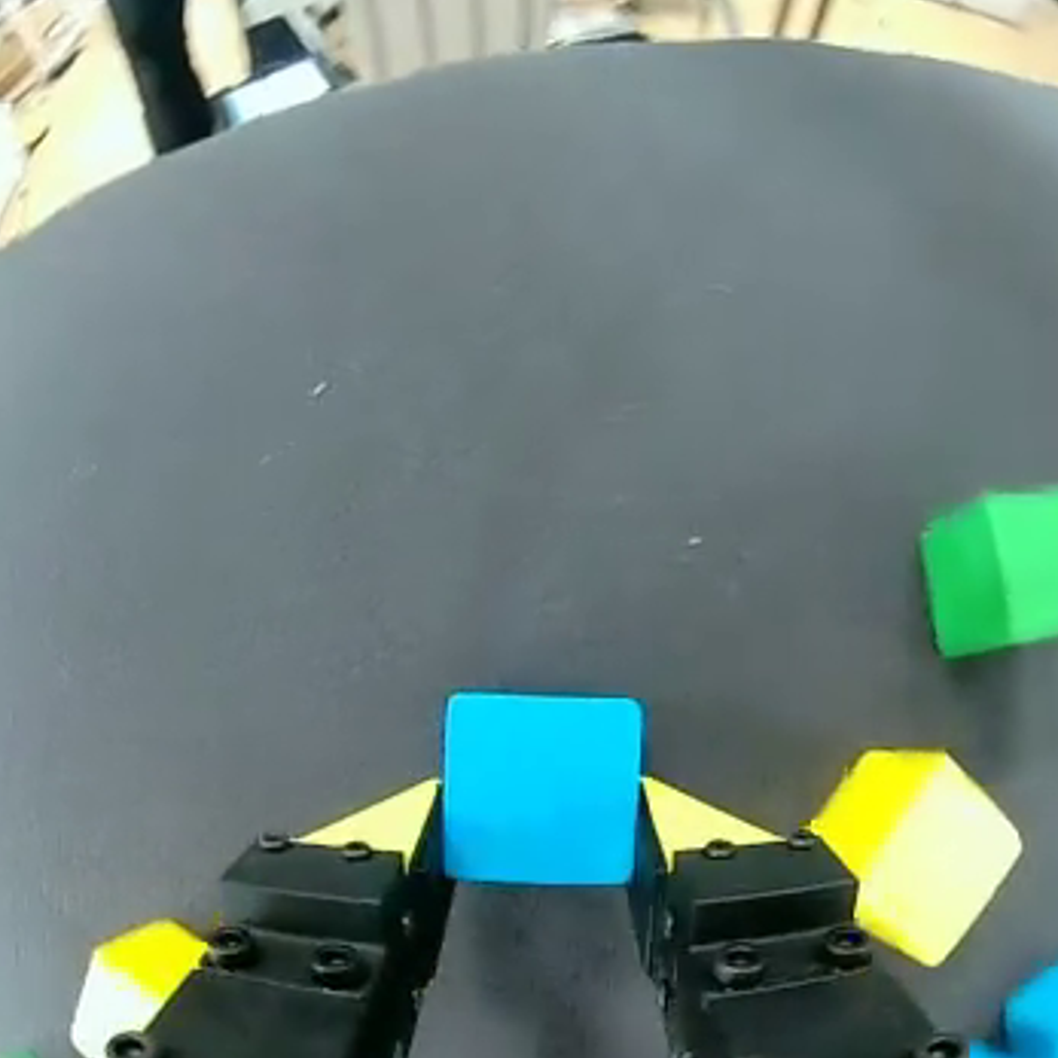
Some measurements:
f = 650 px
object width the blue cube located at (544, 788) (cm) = 3
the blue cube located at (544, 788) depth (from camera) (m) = 0.09
